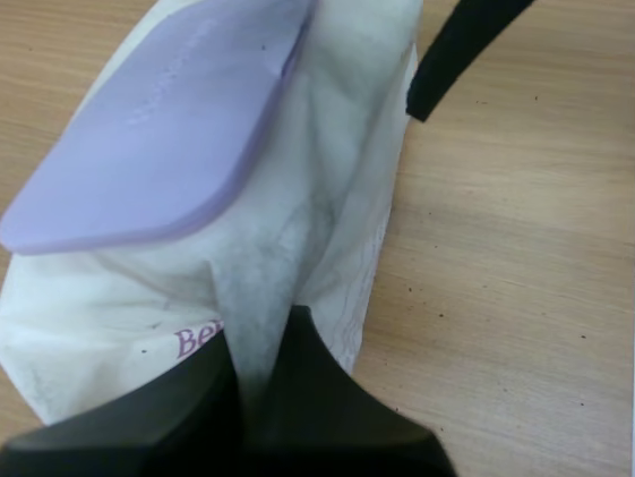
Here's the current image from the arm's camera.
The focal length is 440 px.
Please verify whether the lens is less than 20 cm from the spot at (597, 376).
yes
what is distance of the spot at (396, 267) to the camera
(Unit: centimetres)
I'd estimate 18.6 cm.
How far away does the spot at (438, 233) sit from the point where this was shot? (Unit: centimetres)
I'd say 19.2 cm.
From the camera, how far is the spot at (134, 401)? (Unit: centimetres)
I'd say 7.0 cm.
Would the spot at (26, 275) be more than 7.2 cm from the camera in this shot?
yes
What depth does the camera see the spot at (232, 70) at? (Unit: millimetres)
Somewhere near 113 mm.
